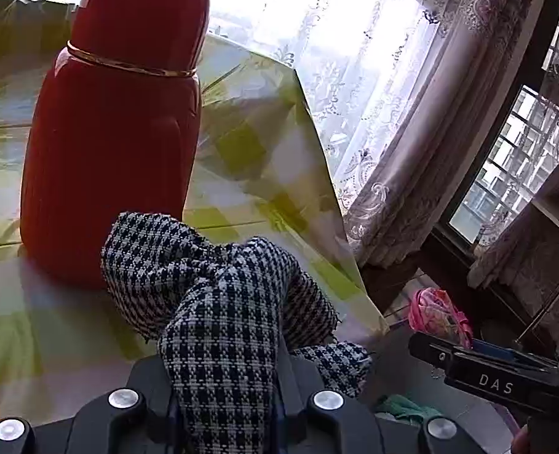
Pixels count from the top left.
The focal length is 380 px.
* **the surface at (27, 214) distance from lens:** 23cm
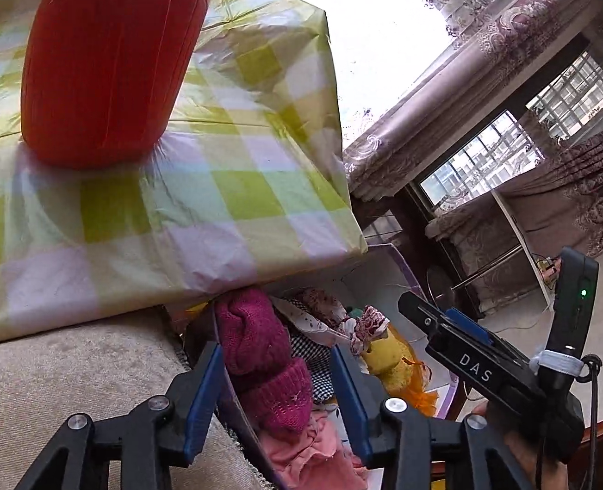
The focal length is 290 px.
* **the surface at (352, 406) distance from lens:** 8cm
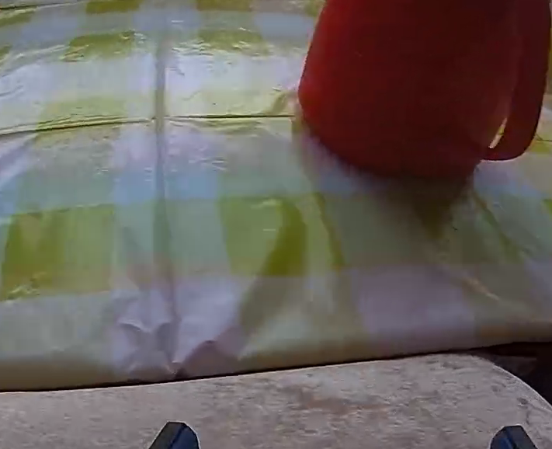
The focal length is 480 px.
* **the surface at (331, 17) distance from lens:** 26cm
